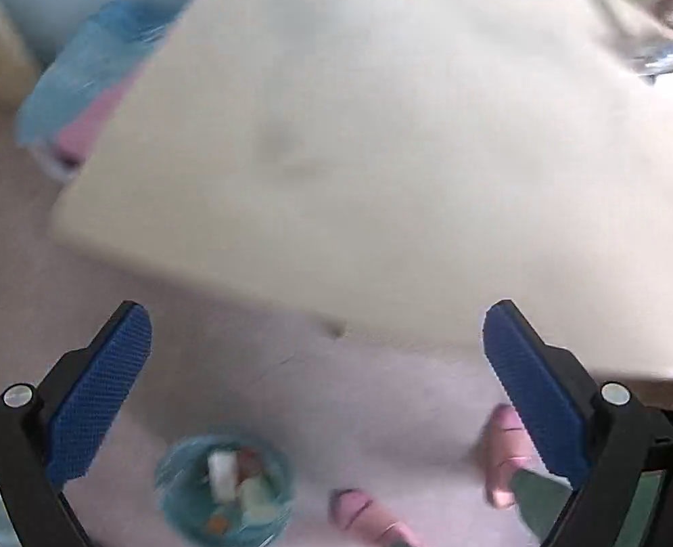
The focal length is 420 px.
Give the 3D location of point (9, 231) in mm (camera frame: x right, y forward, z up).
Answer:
(-1087, 1072, 89)

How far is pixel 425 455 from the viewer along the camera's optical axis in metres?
0.89

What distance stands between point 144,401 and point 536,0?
1095mm

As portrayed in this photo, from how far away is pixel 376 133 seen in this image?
0.952 feet

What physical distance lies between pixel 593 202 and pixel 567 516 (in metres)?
0.29

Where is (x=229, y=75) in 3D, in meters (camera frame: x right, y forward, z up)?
(-0.089, 0.310, 0.163)

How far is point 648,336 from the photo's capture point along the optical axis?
0.24 metres

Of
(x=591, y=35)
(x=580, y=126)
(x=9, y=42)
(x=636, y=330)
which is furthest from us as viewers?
(x=9, y=42)

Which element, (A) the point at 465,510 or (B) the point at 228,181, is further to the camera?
(A) the point at 465,510

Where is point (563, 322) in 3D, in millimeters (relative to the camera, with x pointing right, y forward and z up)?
(148, 243, -37)

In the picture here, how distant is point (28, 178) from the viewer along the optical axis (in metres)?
1.14

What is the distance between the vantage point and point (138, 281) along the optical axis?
3.348ft

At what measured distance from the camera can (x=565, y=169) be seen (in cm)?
28.1

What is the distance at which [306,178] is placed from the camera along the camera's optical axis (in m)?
0.28

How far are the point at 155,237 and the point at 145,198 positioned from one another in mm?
34

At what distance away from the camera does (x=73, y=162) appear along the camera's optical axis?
78.7 centimetres

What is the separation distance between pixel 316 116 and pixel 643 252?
10.92 inches

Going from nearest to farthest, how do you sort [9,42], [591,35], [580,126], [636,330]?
1. [636,330]
2. [580,126]
3. [591,35]
4. [9,42]

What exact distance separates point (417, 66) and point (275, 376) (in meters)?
0.79

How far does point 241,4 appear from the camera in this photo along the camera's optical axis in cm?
34.5

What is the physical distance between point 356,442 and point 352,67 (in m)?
0.81

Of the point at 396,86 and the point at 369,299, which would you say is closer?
the point at 369,299
